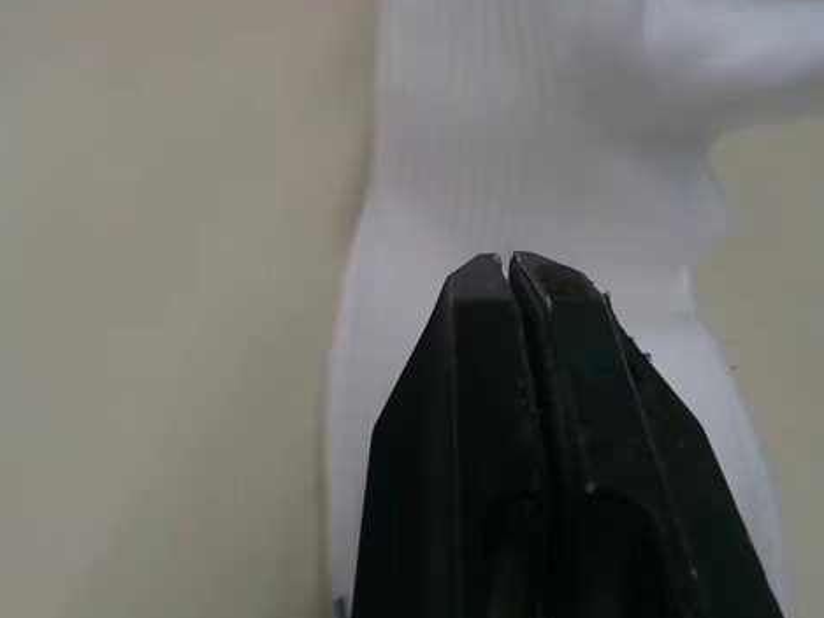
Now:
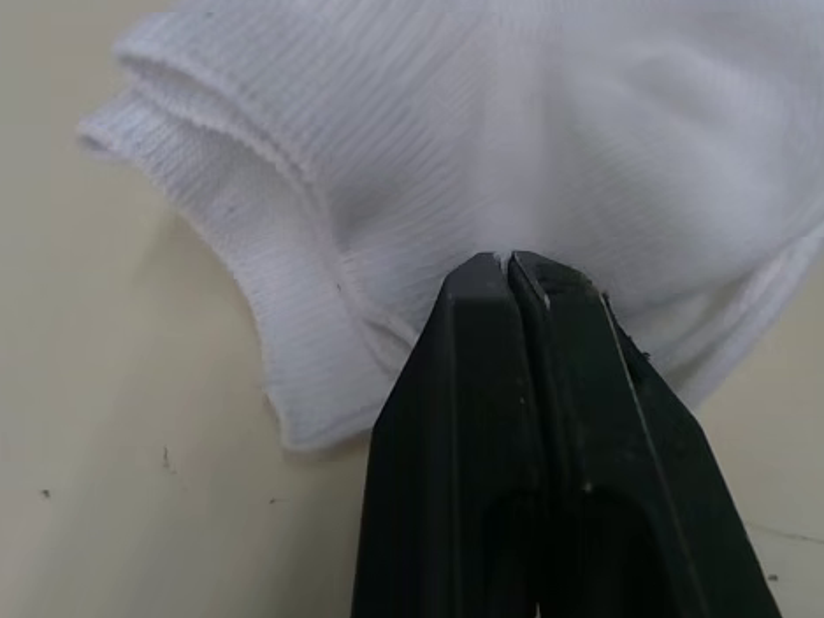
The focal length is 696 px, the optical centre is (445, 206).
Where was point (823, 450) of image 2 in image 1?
out of view
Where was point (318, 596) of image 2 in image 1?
out of view
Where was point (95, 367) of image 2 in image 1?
out of view
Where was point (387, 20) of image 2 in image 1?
hidden
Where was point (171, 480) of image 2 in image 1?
out of view
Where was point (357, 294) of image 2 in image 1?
out of view
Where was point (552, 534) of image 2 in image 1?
on the gripper
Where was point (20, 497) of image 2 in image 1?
out of view
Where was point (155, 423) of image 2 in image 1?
out of view
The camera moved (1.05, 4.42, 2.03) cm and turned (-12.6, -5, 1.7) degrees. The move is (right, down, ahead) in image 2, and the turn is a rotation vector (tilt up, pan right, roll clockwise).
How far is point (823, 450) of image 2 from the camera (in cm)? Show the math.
Same point in image 1: out of view, so can't triangulate
Estimated depth ≈ 8.5 cm
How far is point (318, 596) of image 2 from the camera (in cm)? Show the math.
Same point in image 1: out of view, so can't triangulate
Estimated depth ≈ 8.4 cm
